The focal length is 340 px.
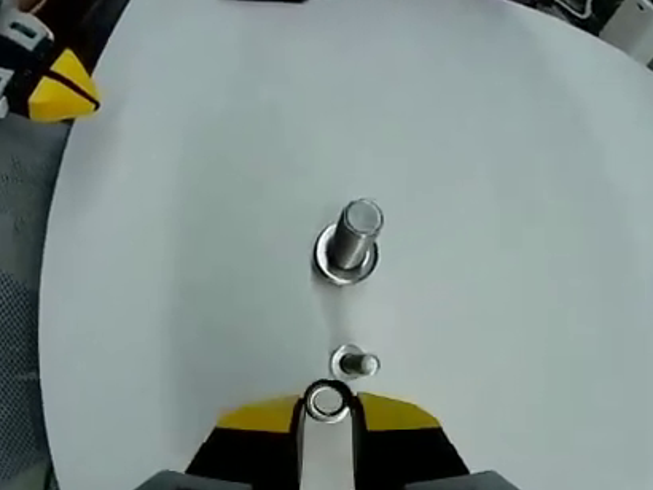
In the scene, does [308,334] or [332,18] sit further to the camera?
[332,18]

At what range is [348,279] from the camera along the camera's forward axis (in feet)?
0.609

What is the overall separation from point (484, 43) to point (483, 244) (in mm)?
265

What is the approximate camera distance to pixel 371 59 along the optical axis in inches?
10.77

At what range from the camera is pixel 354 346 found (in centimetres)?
18.8

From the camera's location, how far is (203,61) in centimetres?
25.7

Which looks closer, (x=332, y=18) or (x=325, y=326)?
(x=325, y=326)

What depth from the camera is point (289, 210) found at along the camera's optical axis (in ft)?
0.701

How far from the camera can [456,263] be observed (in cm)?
21.3

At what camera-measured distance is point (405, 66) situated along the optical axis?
27.5 cm

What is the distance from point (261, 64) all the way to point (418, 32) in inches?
6.91

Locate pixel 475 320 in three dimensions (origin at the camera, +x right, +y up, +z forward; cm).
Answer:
(9.7, -4.9, 20.1)

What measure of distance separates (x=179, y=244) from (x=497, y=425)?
240mm

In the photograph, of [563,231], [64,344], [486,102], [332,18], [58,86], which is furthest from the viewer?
[332,18]

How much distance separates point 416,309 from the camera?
20.0 centimetres

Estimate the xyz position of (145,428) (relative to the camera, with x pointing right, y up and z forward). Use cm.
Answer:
(-10.7, -11.0, 15.8)

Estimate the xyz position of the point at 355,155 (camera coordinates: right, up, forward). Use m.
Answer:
(0.021, 0.064, 0.233)

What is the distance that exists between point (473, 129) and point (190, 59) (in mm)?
260

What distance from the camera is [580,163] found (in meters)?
0.265

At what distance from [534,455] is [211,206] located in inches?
11.36

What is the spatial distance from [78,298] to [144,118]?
0.491ft

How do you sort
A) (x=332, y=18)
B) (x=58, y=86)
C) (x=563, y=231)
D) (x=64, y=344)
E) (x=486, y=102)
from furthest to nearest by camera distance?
(x=332, y=18)
(x=486, y=102)
(x=563, y=231)
(x=64, y=344)
(x=58, y=86)

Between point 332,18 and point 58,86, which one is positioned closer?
point 58,86
